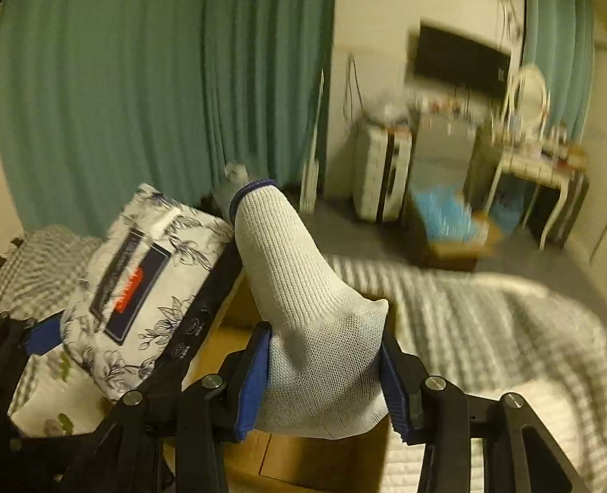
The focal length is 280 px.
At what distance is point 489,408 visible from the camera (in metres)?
0.058

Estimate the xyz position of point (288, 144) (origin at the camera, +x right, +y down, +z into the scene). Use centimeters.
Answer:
(-11.6, -76.6, 196.9)

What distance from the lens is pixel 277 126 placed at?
6.110ft

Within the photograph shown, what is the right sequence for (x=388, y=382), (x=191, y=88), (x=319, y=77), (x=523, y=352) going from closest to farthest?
(x=388, y=382)
(x=523, y=352)
(x=191, y=88)
(x=319, y=77)

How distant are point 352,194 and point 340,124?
520mm

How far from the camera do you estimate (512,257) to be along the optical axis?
152.5 centimetres

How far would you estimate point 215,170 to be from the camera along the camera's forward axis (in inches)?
80.52

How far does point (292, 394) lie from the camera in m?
0.100

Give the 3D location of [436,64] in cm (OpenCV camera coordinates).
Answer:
(86.0, -124.0, 138.8)

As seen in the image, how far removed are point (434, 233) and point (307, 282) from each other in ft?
4.457

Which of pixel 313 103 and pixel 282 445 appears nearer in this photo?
pixel 282 445

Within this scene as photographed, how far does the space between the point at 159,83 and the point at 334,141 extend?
125.5 centimetres

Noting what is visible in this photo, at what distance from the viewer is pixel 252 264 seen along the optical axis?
12.1cm

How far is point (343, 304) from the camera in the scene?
0.110m

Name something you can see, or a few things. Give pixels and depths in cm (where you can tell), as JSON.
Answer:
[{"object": "grey checked blanket", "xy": [480, 329], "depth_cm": 32.9}, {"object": "blue cuff", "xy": [253, 186]}, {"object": "pack", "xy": [146, 285]}]

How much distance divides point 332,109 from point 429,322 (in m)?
1.761

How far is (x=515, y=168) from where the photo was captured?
1.356 meters

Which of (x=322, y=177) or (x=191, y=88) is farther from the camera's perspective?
(x=322, y=177)
